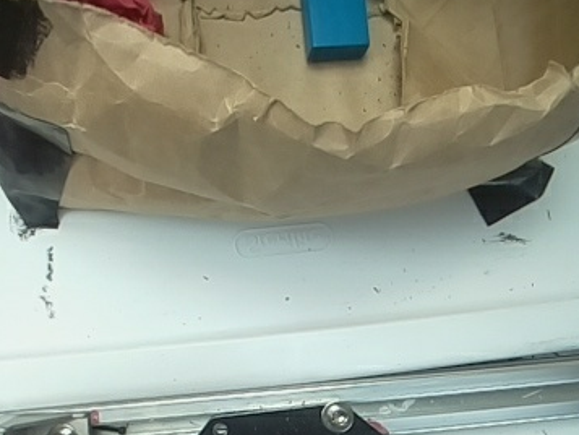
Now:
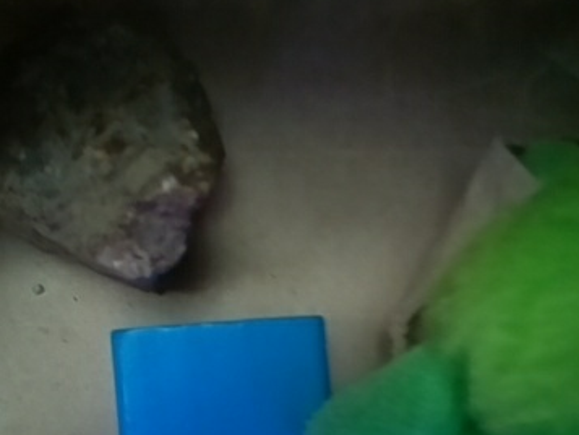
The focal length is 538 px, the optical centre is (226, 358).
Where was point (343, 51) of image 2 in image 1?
out of view
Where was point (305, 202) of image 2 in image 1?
out of view
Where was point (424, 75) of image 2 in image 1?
out of view
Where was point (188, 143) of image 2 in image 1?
out of view
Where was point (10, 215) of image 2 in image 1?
out of view
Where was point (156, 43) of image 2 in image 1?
out of view
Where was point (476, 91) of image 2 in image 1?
out of view
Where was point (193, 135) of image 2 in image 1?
out of view
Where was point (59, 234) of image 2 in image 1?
out of view
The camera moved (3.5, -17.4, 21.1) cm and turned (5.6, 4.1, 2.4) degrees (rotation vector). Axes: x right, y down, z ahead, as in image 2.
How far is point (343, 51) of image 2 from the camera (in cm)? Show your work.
In image 1: out of view, so can't triangulate
Estimated depth ≈ 8.3 cm
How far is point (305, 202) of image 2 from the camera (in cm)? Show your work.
In image 1: out of view, so can't triangulate
Estimated depth ≈ 8.9 cm
